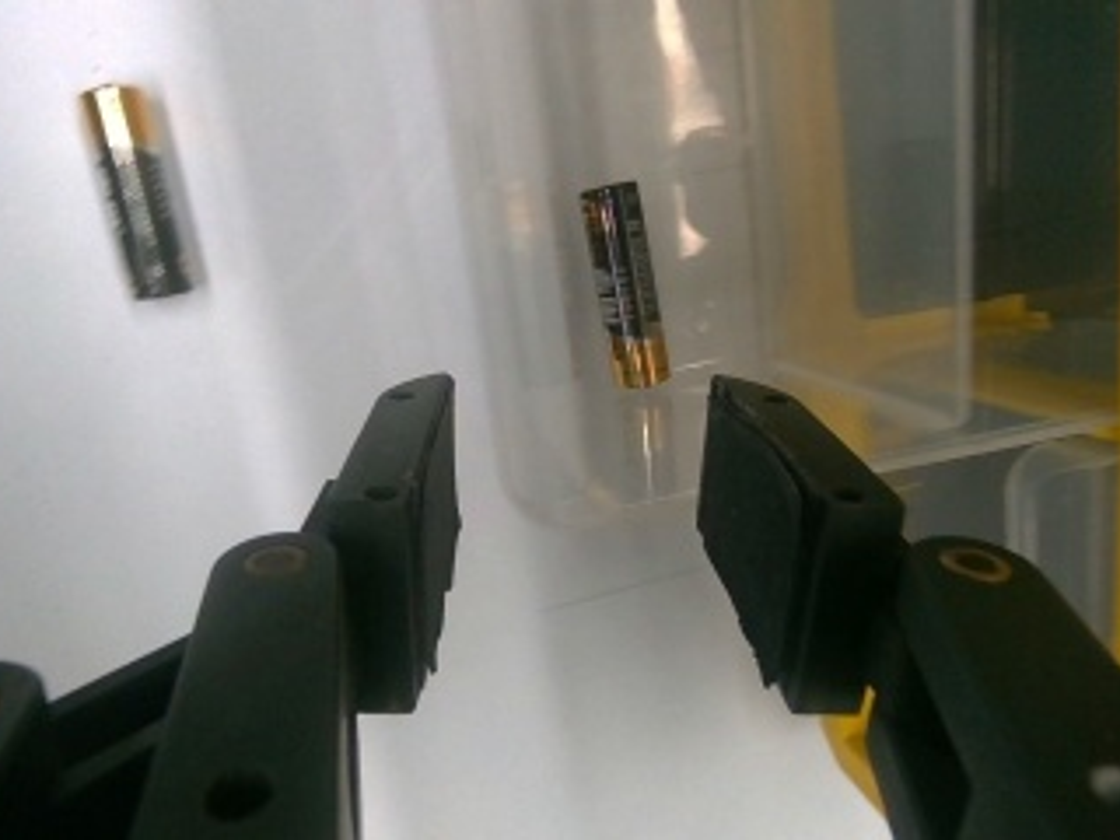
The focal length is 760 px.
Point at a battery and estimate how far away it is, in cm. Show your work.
Pixel: (624, 278)
Edges: (608, 188), (644, 388)
Size in the image = √((644 − 608)² + (388 − 188)²) = 203 px
Real size ≈ 5.2 cm
Distance from the camera = focal length × real size ÷ size in the image = 760 × 5.2 ÷ 203 = 19.5 cm
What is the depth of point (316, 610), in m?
0.07
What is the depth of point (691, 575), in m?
0.24
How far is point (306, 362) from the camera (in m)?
0.21
